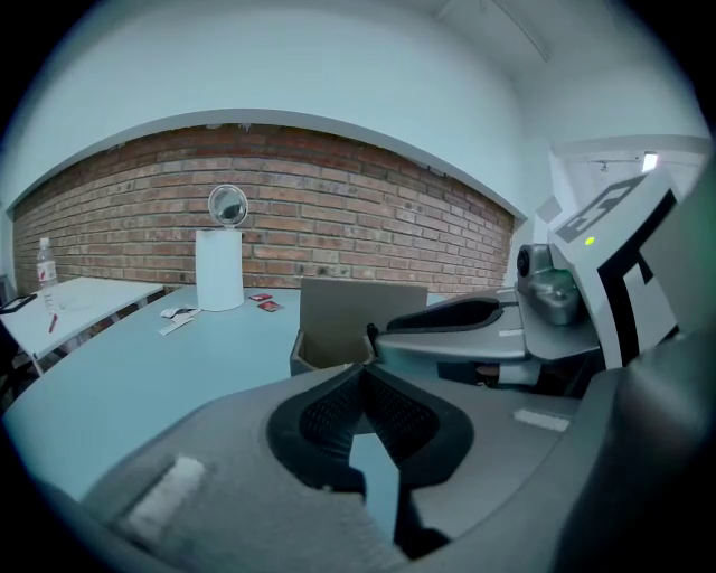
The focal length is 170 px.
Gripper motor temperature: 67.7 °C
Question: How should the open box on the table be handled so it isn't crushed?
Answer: Grip one wall gently

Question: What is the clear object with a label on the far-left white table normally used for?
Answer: It is used for holding a drink.

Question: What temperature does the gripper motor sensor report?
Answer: 67.7 °C

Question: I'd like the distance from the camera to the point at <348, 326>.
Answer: About 186 millimetres from the camera.

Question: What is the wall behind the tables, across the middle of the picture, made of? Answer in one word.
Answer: Brick

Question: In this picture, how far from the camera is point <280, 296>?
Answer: It's about 552 millimetres away.

